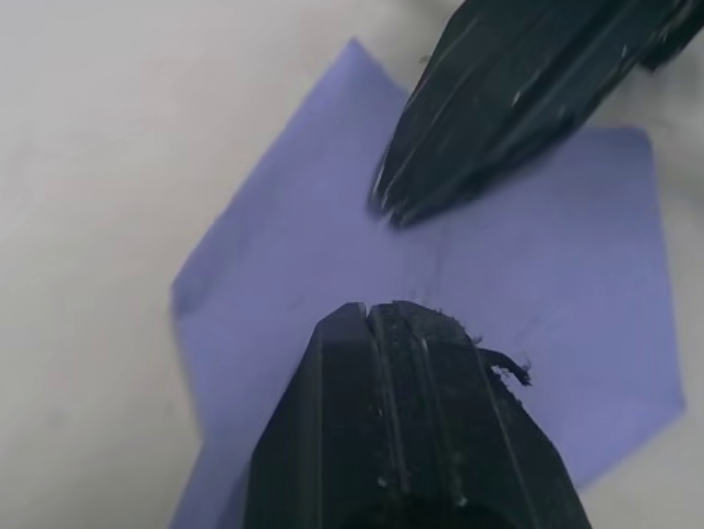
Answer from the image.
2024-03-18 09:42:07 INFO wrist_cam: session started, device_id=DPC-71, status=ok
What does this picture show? Two dark gripper fingers are held over a flat purple-blue piece of material with angular edges, lying on a pale surface.
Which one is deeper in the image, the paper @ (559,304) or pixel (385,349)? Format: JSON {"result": "paper @ (559,304)"}
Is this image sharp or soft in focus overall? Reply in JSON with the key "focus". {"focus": "soft"}
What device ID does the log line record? DPC-71
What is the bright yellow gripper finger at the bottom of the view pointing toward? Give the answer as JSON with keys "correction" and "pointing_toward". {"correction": "The gripper finger at the bottom is black, not bright yellow", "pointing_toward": "the middle of the flat purple-blue piece"}
